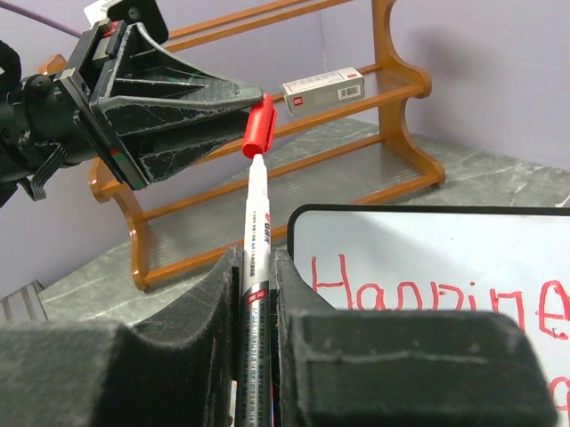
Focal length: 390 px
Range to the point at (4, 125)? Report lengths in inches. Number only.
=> 8.6
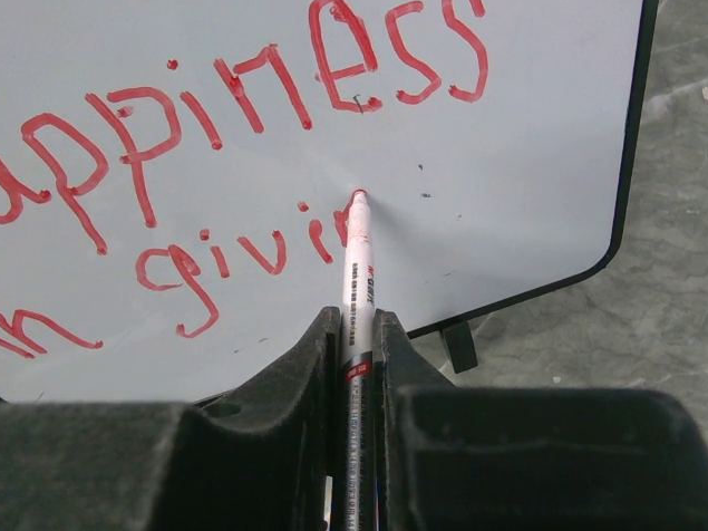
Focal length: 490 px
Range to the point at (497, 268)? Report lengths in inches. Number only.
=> 8.8
